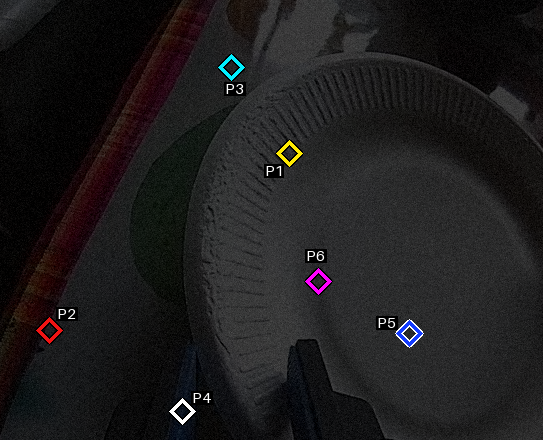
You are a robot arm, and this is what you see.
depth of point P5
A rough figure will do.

Approximately 16 cm

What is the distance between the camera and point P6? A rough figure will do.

Approximately 15 cm

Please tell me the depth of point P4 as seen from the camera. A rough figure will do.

Approximately 9 cm

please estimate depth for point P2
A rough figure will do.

Approximately 14 cm

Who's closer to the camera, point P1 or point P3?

Point P1

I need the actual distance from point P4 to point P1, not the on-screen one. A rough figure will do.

Approximately 9 cm

